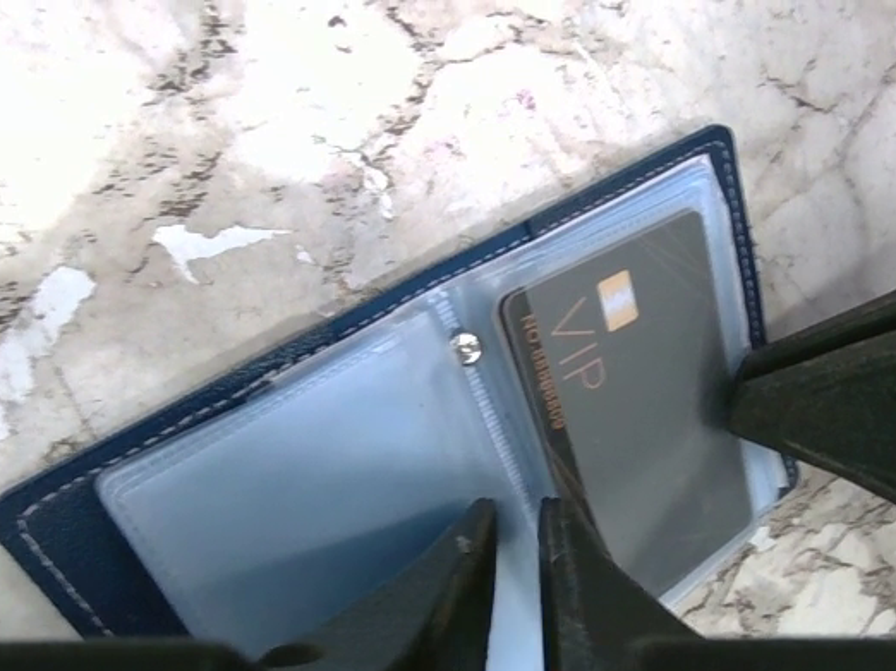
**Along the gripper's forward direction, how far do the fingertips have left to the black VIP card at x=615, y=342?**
About 0.039 meters

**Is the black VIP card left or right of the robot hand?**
Right

